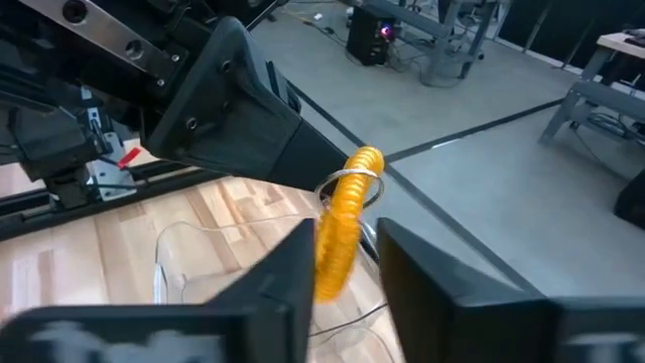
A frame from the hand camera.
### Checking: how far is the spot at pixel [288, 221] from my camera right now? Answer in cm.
56.0 centimetres

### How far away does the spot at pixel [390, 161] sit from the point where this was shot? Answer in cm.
223.3 centimetres

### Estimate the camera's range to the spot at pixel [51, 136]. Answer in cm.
41.6 centimetres

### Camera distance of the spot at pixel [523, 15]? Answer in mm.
4368 millimetres

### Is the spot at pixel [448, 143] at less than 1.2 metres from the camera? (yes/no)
No

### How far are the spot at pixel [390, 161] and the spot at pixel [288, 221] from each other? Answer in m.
1.765 metres

